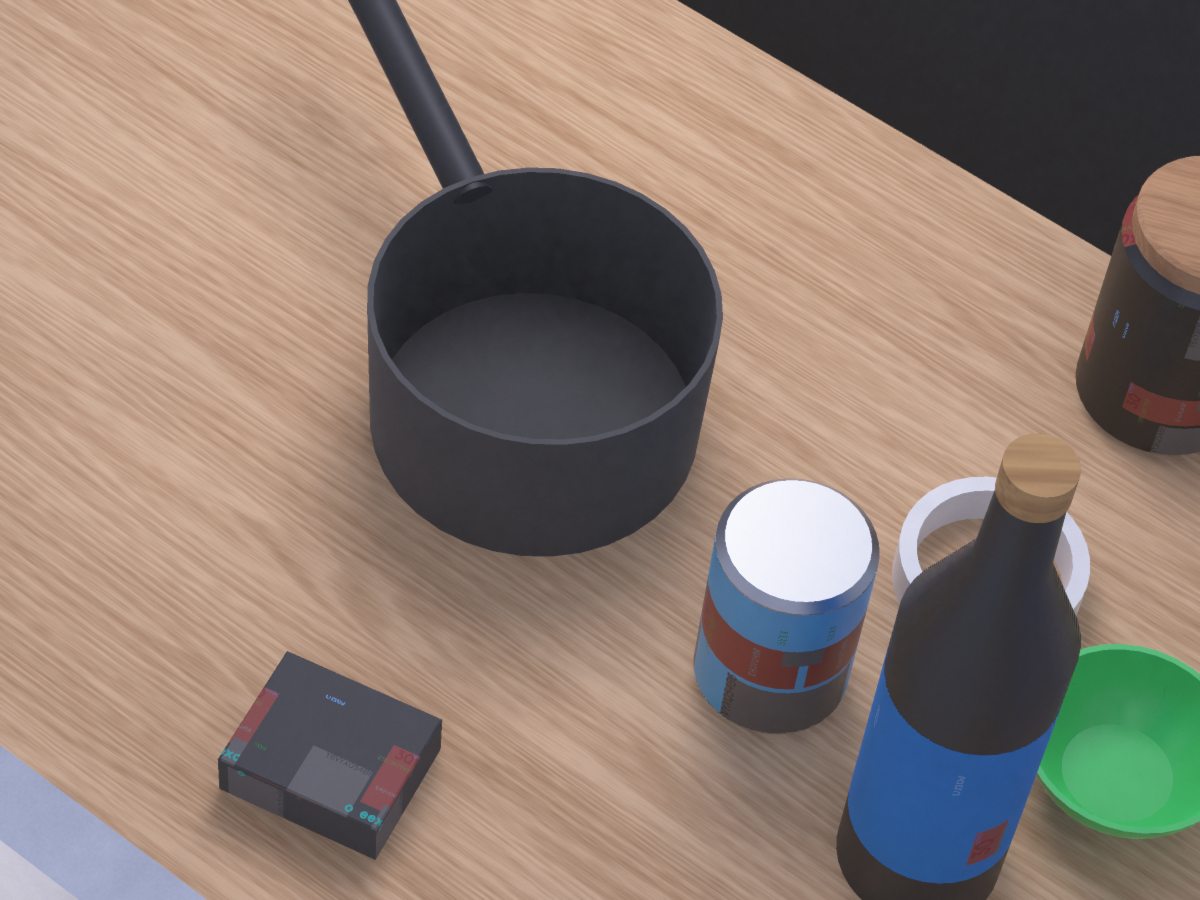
Checking: how far is the bottle at (967, 696) from the box at (330, 754)?
(A) 0.6 ft (B) 1.0 ft
B

I need to know if the can at (784, 605) is closer than 6 ft to the camera.
(A) No (B) Yes
B

Which is closer to the camera if you compare the pot at (531, 340) and the bottle at (967, 696)?
(A) the bottle (B) the pot
A

Using depth, how far is the can at (784, 605) from the spot at (367, 372)?
(A) 0.2 ft (B) 0.5 ft (C) 1.0 ft (D) 0.1 ft
C

